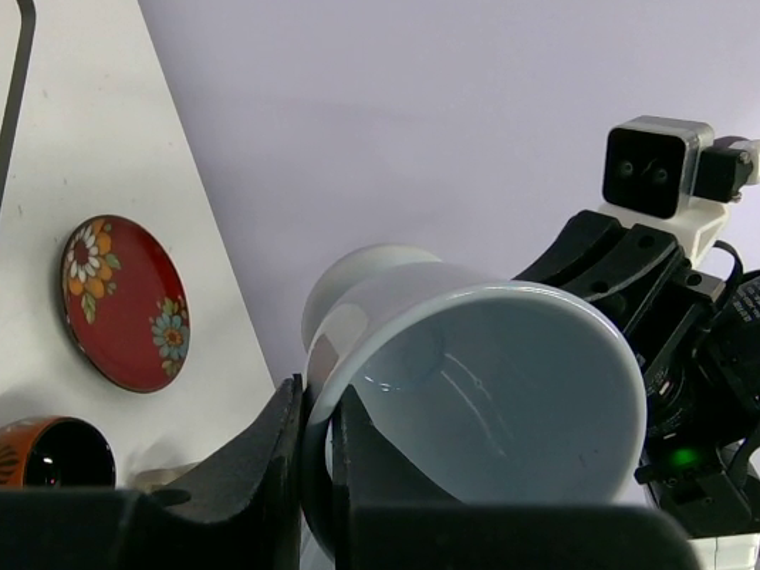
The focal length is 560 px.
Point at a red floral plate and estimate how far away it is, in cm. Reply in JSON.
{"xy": [125, 306], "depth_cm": 49.8}
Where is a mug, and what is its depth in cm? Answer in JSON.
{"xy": [505, 385], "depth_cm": 17.4}
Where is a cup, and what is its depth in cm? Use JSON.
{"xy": [50, 449], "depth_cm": 34.5}
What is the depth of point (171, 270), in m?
0.557
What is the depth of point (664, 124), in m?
0.263
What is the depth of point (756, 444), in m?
0.304
